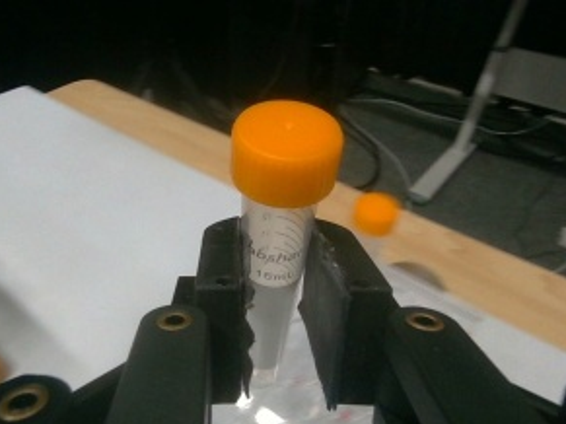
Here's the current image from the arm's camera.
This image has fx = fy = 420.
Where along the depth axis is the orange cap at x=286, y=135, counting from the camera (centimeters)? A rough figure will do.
6 cm.
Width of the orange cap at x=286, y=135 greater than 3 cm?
Nope.
